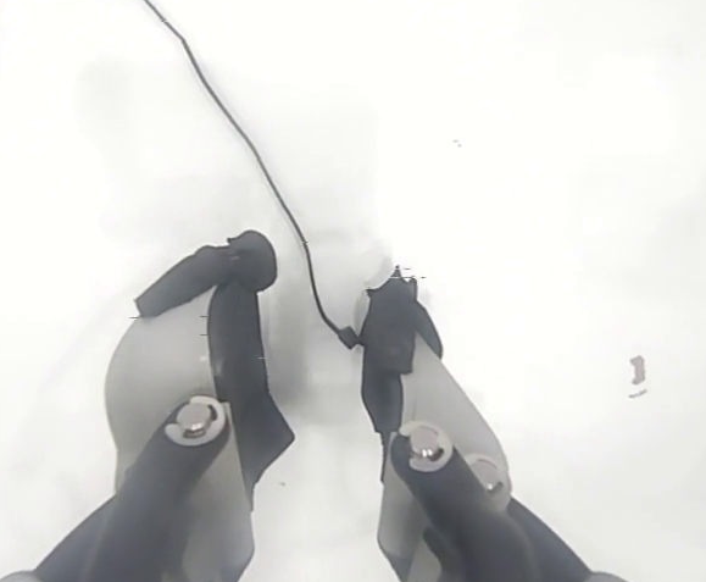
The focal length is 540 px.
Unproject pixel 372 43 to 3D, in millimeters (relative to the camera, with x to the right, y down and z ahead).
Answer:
(3, -52, 118)

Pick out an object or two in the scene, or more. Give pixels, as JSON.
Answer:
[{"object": "zip tie", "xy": [234, 118]}]

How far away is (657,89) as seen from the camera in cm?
12.6

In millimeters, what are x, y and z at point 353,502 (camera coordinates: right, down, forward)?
(-1, 60, 152)

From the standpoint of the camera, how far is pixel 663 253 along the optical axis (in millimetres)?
137

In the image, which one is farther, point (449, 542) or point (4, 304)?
point (4, 304)

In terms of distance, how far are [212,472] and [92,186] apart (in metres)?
0.079

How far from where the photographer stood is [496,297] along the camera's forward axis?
0.137 metres

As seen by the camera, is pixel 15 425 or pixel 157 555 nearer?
pixel 157 555

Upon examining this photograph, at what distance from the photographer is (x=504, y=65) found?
12.2cm

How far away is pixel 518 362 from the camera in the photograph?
0.469 ft

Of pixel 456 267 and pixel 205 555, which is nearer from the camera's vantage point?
pixel 205 555

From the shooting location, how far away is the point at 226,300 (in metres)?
0.110

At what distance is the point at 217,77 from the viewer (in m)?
0.118

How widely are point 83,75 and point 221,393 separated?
77 millimetres

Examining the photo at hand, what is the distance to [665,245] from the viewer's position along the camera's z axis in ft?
0.448

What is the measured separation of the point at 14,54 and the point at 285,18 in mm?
59

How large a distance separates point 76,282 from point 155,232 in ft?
0.078
